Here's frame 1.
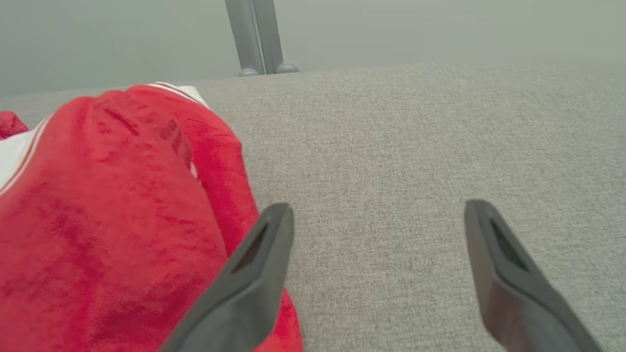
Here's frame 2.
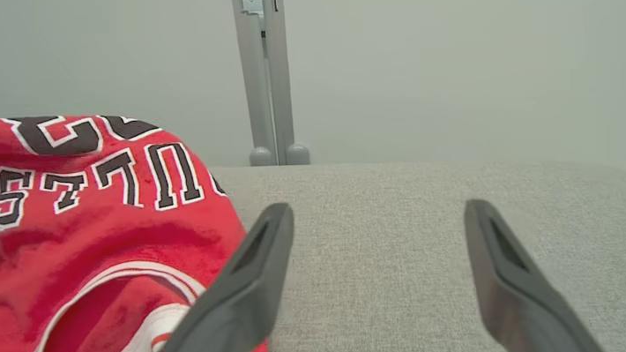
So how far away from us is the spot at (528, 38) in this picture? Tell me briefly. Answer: Roughly 65.8 cm.
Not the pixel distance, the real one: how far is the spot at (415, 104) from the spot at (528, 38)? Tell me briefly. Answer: I get 20.5 cm.
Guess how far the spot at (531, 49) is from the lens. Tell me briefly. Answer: Depth: 66.9 cm.
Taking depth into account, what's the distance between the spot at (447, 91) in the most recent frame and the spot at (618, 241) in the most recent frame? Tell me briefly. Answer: I'd say 42.9 cm.
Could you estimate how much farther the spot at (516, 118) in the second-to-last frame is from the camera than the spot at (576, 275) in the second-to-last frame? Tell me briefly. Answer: Around 11.4 cm deeper.
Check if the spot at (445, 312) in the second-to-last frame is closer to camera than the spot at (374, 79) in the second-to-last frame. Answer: Yes.
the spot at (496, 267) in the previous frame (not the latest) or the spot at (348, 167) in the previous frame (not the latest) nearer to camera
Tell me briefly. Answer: The spot at (496, 267) in the previous frame (not the latest) sits closer.
